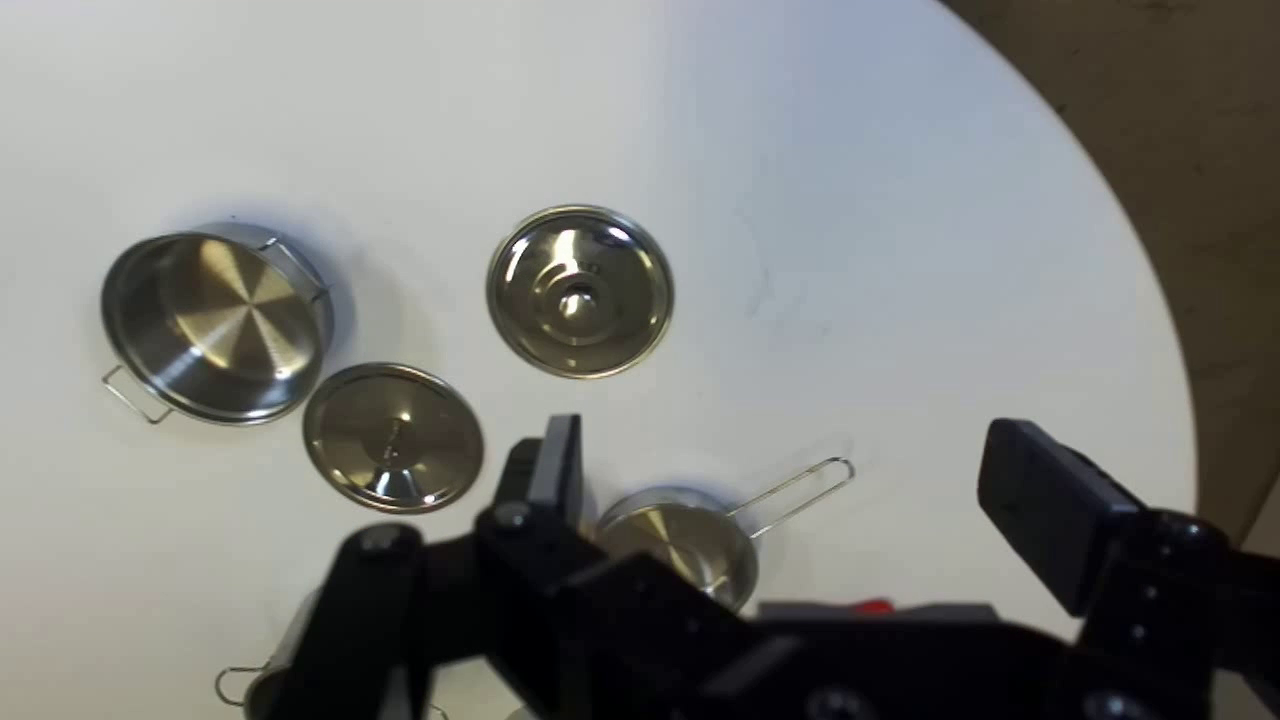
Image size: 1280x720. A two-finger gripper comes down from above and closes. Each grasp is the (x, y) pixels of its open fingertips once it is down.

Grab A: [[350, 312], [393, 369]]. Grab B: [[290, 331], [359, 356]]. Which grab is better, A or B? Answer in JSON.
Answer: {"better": "B", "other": "finger_hits_object"}

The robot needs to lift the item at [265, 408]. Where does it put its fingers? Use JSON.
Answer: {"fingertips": [[276, 356], [320, 409]]}

